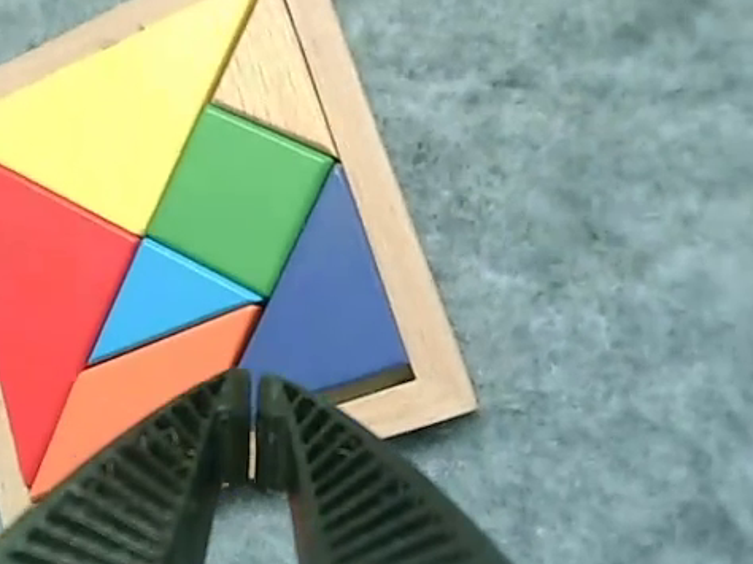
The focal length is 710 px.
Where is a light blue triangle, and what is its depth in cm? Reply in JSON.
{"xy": [170, 293], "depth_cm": 17.0}
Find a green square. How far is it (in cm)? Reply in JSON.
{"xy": [240, 199], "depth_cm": 16.8}
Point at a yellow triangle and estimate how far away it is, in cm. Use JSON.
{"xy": [97, 112], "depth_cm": 18.1}
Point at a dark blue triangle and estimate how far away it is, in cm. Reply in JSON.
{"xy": [320, 304], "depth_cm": 16.1}
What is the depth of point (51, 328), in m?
0.179
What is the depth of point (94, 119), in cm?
18.1
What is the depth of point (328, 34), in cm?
16.5
